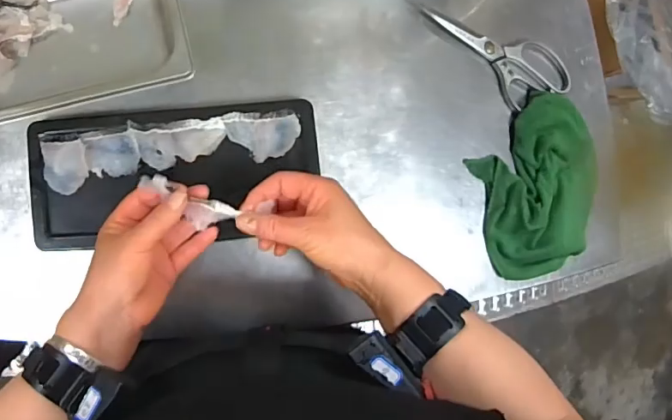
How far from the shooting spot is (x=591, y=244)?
602mm

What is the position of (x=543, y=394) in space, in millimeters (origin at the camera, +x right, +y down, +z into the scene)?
(158, 143, 358)

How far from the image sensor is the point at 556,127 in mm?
577

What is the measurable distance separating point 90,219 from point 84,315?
12.8 centimetres

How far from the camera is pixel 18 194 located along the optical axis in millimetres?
454

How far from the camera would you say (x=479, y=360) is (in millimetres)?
370

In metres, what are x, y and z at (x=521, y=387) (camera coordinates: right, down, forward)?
(0.139, 0.134, 0.358)

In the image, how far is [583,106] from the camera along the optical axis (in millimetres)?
609

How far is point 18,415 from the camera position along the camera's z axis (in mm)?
310

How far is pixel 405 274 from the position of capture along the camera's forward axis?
1.325ft

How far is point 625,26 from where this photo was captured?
104.0cm

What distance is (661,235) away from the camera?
5.031 ft

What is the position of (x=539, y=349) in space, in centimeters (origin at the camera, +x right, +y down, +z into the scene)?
(62.5, 44.1, 149.0)
